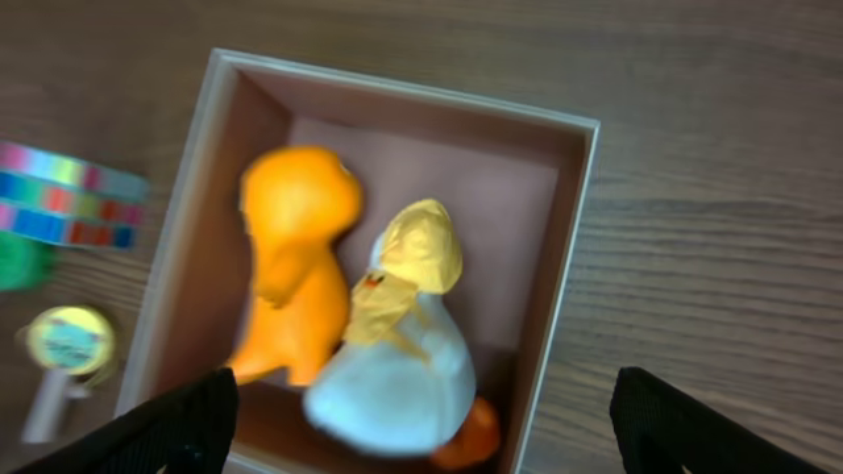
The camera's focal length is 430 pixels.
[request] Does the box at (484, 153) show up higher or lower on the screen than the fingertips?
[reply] higher
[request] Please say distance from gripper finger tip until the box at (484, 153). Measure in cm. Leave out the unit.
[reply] 21.0
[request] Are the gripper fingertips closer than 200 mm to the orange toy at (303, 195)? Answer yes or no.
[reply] yes
